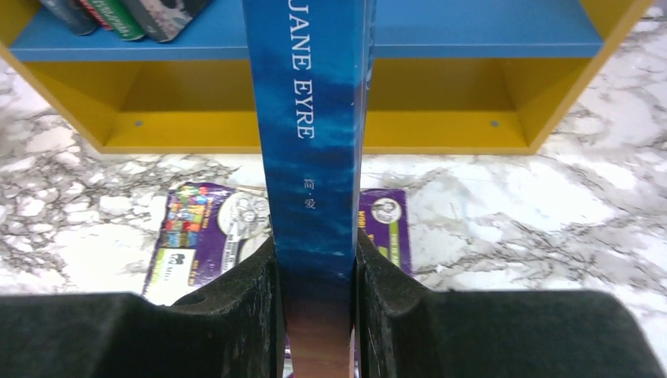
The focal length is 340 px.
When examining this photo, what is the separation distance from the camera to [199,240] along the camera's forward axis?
0.26m

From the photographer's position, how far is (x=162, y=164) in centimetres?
39.5

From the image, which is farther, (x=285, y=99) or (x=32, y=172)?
(x=32, y=172)

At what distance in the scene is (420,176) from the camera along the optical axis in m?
0.38

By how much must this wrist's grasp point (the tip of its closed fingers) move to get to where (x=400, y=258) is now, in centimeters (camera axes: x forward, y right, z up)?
(11.0, 5.6, -3.3)

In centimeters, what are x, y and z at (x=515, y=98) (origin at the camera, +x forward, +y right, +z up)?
(40.6, 21.5, 11.2)

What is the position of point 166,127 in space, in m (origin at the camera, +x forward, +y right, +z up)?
(0.409, -0.205, 0.077)

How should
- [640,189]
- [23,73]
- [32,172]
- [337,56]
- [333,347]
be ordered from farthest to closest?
[32,172] → [640,189] → [23,73] → [333,347] → [337,56]

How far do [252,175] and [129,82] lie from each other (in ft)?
0.72

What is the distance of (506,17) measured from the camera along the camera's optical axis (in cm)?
28.6

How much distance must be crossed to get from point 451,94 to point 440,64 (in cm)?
5.3

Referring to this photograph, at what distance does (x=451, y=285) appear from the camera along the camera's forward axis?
0.31 meters

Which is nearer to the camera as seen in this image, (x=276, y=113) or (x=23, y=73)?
(x=276, y=113)

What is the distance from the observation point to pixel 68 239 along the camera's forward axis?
0.35 meters

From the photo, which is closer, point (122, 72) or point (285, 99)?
point (285, 99)

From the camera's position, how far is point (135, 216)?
0.36 metres

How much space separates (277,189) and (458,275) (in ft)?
0.90

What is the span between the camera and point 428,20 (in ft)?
0.94

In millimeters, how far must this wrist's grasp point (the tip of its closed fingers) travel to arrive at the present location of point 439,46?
202

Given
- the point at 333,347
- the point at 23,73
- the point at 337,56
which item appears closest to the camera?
the point at 337,56

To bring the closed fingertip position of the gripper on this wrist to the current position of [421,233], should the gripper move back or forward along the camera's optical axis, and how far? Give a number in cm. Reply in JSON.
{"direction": "forward", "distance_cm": 19.2}

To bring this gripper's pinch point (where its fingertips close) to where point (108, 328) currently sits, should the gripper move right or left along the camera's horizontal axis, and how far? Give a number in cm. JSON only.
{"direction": "left", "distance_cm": 1.8}

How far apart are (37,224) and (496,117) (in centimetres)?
52.5

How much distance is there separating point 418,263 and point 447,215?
0.205ft

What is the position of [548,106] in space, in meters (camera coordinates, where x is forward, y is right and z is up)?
(0.340, 0.214, 0.085)

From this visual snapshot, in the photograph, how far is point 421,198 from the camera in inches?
14.24

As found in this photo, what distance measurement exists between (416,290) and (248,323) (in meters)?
0.04
